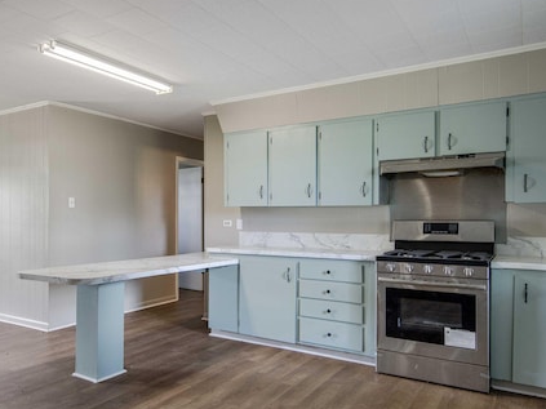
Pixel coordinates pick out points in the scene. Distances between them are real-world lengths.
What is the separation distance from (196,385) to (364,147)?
2412 millimetres

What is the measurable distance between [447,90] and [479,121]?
1.14 ft

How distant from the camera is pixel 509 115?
3.55m

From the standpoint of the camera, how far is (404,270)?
3468 mm

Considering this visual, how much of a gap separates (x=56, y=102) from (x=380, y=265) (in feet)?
12.1

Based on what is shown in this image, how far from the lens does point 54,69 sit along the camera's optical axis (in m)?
3.60

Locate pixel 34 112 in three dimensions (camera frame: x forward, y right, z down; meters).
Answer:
(4.74, -2.63, -1.01)

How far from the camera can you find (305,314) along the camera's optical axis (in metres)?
3.98

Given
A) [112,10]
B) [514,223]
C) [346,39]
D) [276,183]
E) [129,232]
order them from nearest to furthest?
[112,10]
[346,39]
[514,223]
[276,183]
[129,232]

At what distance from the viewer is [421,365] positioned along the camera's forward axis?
11.2 feet

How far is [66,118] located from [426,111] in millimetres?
3676

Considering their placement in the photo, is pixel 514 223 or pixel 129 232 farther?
pixel 129 232

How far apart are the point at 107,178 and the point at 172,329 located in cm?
198

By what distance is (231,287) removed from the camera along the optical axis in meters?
4.35

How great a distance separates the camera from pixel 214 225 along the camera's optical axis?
5162 mm

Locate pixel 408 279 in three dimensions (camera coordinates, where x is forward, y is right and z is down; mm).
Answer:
(3459, 1004, 563)

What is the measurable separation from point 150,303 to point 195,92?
297 cm

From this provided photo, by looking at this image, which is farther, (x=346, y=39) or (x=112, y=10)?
(x=346, y=39)

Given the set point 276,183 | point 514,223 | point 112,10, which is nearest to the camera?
point 112,10

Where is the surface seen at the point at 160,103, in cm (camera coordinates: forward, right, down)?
(479, -122, -109)

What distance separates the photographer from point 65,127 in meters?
4.79

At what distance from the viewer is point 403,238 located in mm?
4052
